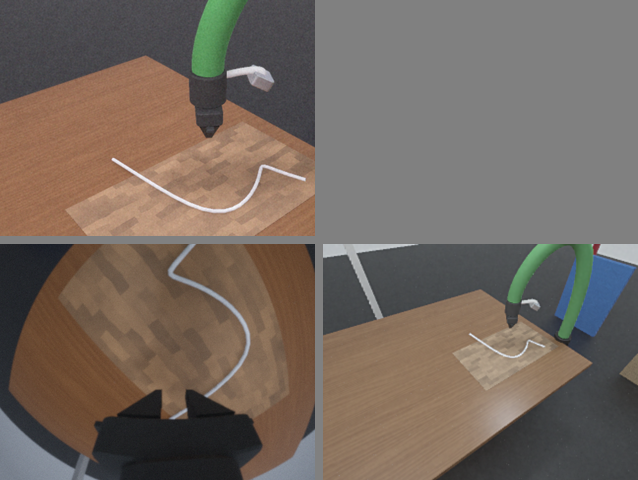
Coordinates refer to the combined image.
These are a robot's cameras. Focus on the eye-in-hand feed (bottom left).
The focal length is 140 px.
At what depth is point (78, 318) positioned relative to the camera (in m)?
0.198

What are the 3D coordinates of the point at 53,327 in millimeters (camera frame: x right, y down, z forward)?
(-197, -61, 209)

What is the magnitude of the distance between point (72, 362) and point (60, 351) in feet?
0.113

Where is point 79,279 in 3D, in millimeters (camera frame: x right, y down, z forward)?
(-123, -125, 168)

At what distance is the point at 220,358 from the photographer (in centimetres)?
21.9

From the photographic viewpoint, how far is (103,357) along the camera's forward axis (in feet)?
0.761

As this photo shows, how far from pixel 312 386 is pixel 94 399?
635mm

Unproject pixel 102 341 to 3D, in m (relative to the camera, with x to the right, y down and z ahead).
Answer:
(-0.090, -0.032, 0.216)

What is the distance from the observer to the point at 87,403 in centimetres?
29.3

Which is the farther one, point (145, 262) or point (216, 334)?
point (216, 334)

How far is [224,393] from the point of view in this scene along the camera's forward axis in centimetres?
25.6

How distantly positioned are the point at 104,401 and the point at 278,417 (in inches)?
20.02

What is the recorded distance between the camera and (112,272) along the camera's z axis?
16.4 centimetres

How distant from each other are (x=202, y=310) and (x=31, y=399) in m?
0.542

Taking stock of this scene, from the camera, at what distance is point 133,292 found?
0.178m

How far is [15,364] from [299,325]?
71.2 centimetres

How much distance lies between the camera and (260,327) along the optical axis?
187 millimetres

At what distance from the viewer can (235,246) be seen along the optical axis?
5.14 inches

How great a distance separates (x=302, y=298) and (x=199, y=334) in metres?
0.235

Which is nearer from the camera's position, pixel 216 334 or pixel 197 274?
pixel 197 274
